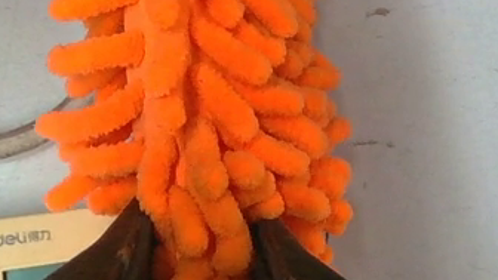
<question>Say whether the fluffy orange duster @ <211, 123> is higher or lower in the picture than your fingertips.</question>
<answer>higher</answer>
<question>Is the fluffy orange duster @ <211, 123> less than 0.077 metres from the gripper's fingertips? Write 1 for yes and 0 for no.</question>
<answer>1</answer>
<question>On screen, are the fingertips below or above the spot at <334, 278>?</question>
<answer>above</answer>
